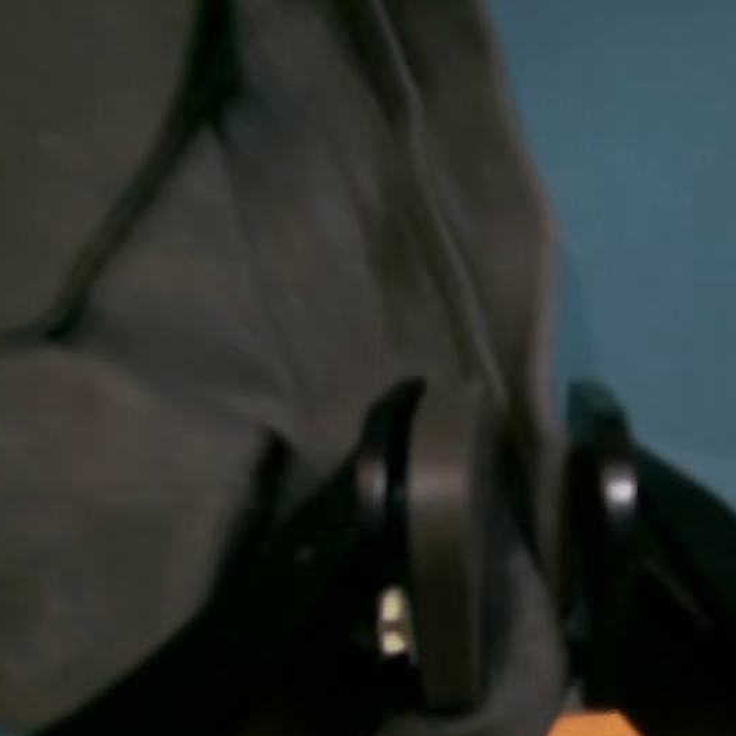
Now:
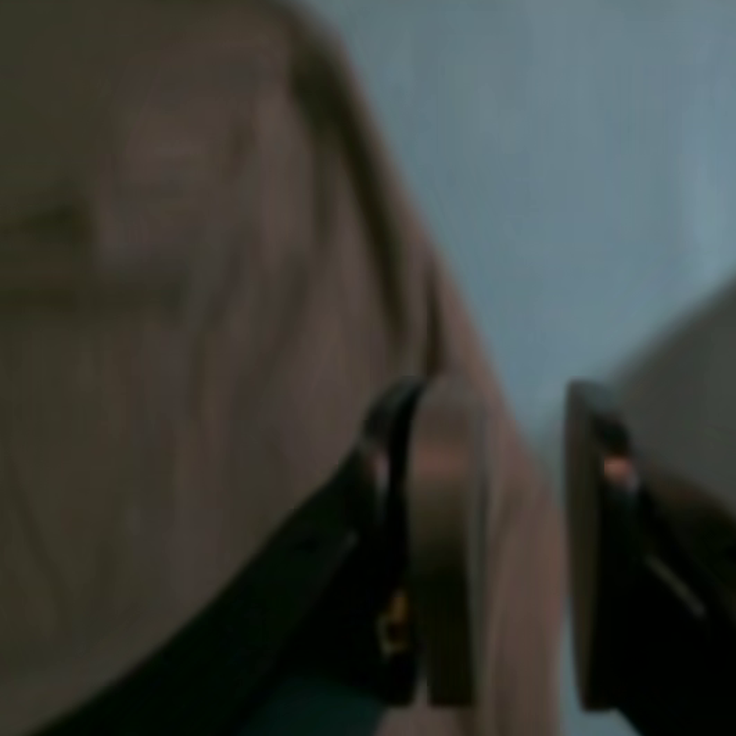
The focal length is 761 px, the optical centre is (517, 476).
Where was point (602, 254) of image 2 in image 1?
out of view
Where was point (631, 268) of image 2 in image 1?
out of view
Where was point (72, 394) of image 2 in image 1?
out of view
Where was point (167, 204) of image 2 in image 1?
out of view
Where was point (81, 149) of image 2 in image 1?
out of view
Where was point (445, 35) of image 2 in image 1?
out of view
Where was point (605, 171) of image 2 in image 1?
out of view
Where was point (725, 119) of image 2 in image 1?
out of view
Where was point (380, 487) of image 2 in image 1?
on the gripper
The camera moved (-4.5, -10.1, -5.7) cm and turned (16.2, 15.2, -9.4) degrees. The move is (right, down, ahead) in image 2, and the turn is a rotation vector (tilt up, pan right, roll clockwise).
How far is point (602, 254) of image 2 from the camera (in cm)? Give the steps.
Same point in image 1: out of view, so can't triangulate
Depth by eye ~ 22.4 cm
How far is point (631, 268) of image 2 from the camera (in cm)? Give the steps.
Same point in image 1: out of view, so can't triangulate
Depth by eye ~ 22.4 cm
